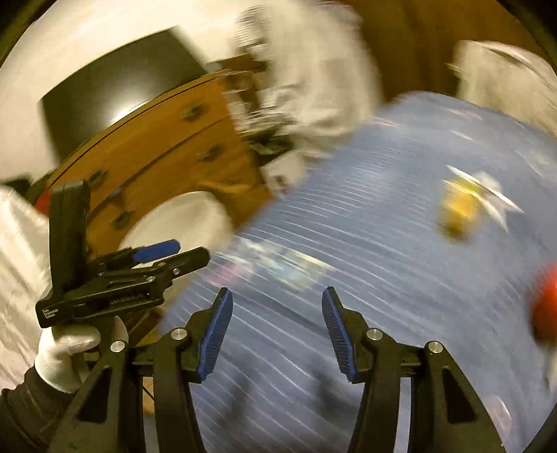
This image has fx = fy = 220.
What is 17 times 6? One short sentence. 17 times 6 is 102.
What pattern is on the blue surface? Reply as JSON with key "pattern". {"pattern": "blurry pale patches"}
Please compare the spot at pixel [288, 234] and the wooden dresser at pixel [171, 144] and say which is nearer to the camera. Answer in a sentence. When the spot at pixel [288, 234] and the wooden dresser at pixel [171, 144] are compared by distance to the camera, the closer is the spot at pixel [288, 234].
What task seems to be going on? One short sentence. A gripper is being moved over a blue cloth-like surface with a few scattered items on it, perhaps to tidy them up.
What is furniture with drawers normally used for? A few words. Storing clothes and other belongings
